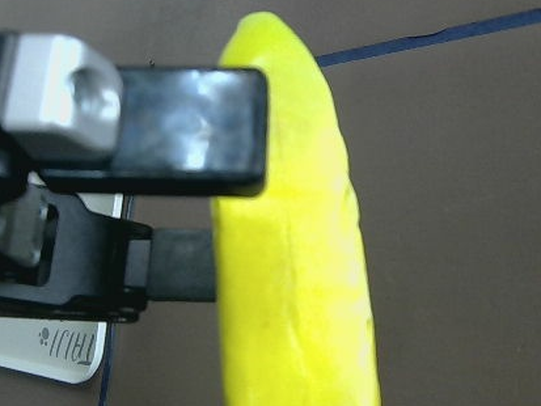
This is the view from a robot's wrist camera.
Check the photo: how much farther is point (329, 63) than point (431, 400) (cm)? approx. 10 cm
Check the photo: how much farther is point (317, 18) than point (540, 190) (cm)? approx. 13 cm
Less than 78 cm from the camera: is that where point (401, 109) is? yes
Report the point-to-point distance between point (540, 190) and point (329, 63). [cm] approx. 19 cm
